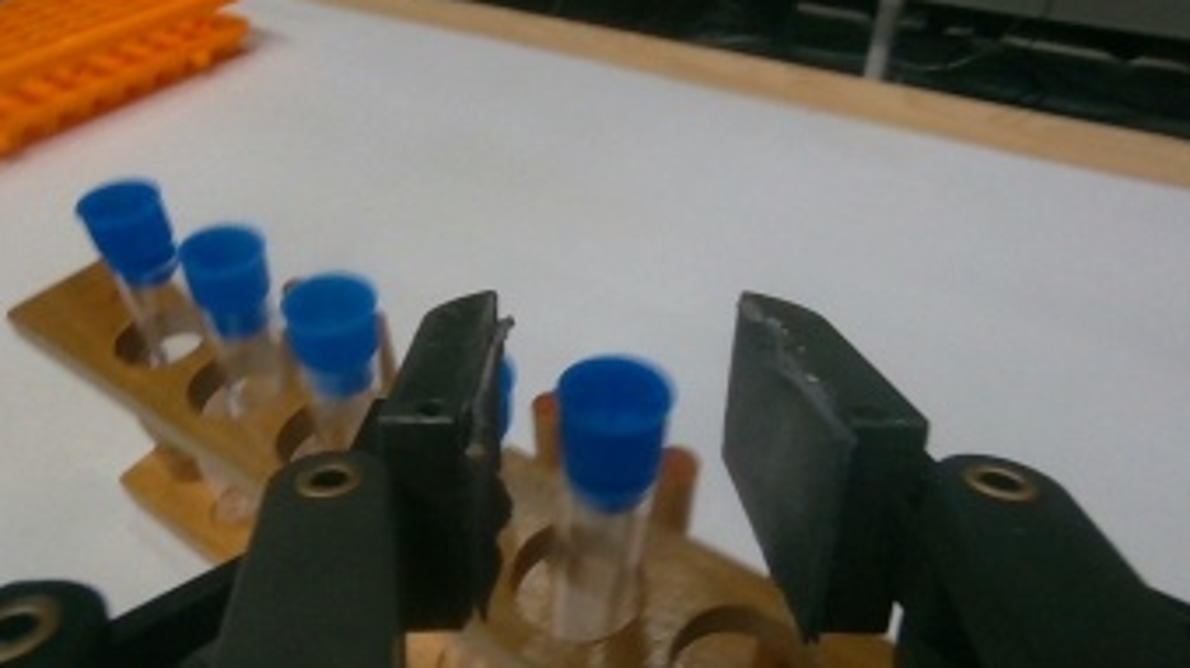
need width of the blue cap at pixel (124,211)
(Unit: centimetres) I'd say 1.4 cm.
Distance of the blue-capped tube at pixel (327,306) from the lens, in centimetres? Approximately 13.4 cm.
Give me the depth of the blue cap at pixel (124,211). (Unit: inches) The depth is 6.0 in.
